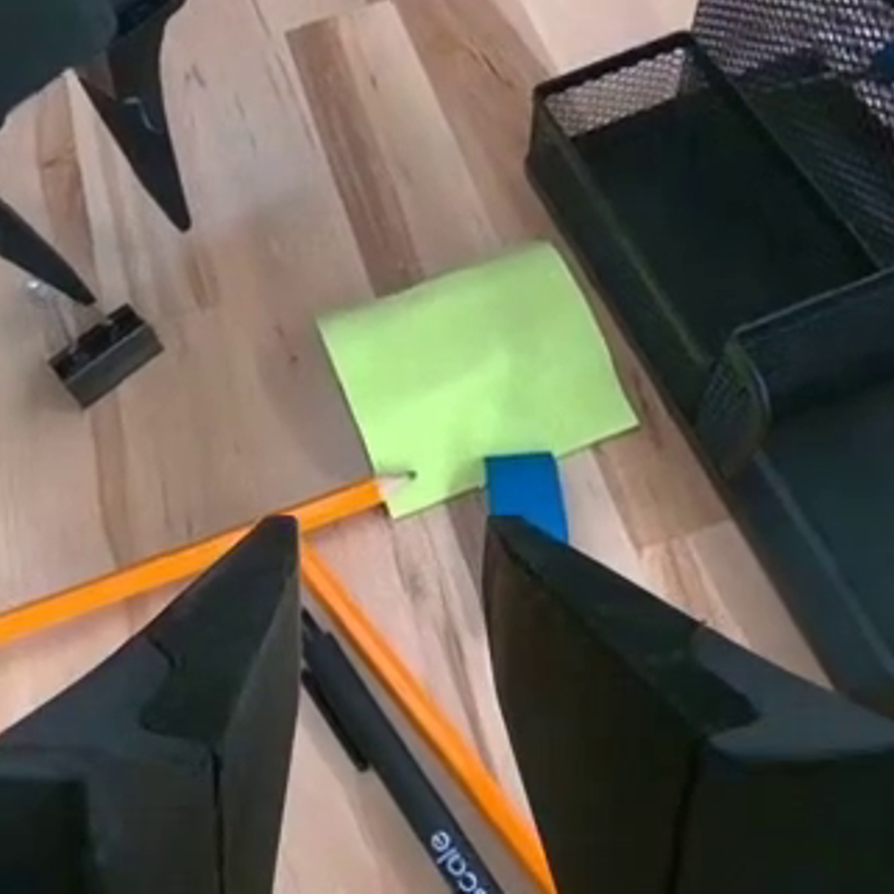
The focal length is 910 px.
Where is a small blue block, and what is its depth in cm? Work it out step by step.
Location: (524, 488)
Edges: (488, 498), (563, 498)
Apparent size = 563 − 488 = 75 px
Physical size ≈ 2.0 cm
Distance = focal length × physical size / apparent size = 910 × 2.0 / 75 = 24.3 cm
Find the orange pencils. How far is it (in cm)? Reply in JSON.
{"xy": [71, 600], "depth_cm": 24.9}
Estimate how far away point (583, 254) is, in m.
0.275
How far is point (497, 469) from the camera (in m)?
0.253
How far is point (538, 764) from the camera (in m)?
0.086
